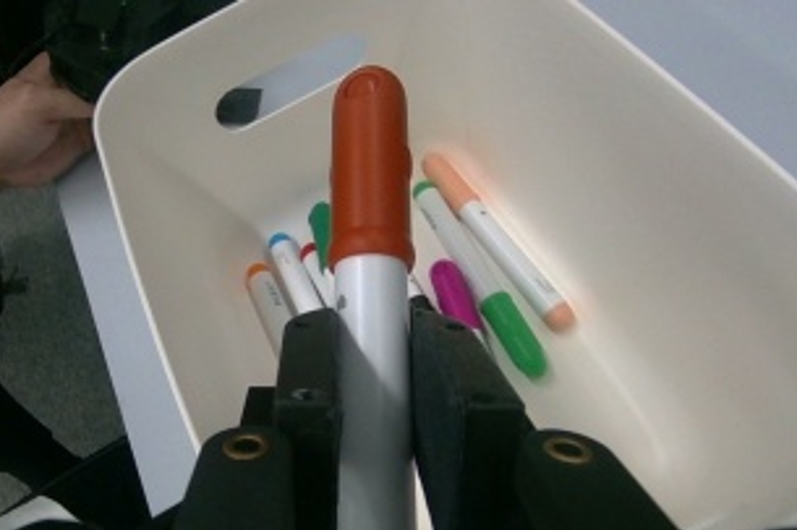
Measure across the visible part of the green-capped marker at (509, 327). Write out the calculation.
Physical span ≈ 4.6 cm
Edge pixels: (490, 295), (538, 373)
Apparent span = sqrt((538 - 490)^2 + (373 - 295)^2) = 92 px
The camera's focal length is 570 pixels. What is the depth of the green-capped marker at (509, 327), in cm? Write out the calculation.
Depth = focal length * physical span / apparent span = 570 * 4.6 / 92 = 28.5 cm
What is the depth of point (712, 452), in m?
0.238
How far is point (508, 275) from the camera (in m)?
0.308
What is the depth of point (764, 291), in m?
0.183
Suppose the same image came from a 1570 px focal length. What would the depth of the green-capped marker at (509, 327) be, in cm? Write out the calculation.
Depth = focal length * physical span / apparent span = 1570 * 4.6 / 92 = 78.5 cm
